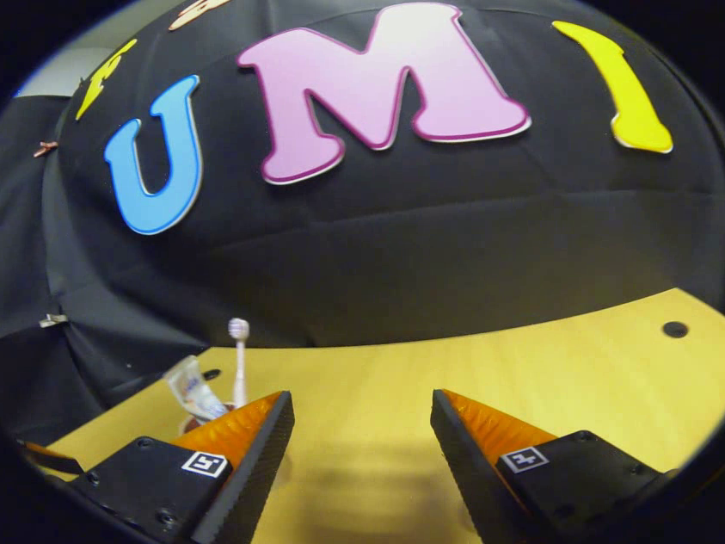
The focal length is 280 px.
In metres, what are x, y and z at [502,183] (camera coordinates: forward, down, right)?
(0.309, -0.129, 0.183)

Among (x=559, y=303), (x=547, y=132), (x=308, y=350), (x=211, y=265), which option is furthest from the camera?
(x=308, y=350)

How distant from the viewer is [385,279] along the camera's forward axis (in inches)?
16.03

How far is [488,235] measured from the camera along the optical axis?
345mm

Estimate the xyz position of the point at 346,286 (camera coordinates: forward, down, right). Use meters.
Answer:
(0.426, 0.025, -0.025)

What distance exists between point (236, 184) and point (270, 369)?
369mm

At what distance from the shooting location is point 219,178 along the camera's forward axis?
36.8 centimetres

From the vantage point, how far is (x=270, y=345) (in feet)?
1.766

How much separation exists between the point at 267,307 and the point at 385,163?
34.4 cm

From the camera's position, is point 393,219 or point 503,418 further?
point 393,219

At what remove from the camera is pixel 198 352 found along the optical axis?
598 mm

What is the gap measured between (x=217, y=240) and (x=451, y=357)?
0.437 meters

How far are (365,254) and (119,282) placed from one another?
621 mm

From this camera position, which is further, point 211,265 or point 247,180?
point 211,265

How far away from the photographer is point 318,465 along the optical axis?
22.2 centimetres

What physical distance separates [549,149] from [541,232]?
13.3 centimetres

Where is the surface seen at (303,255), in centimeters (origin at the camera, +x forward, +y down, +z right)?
(41.1, -2.9, -9.0)

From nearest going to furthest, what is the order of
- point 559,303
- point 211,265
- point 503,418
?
point 503,418 < point 559,303 < point 211,265

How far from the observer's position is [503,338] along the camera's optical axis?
38.9 centimetres

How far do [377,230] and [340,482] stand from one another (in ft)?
1.143

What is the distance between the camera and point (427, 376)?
356 mm

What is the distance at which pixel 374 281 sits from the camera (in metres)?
0.414
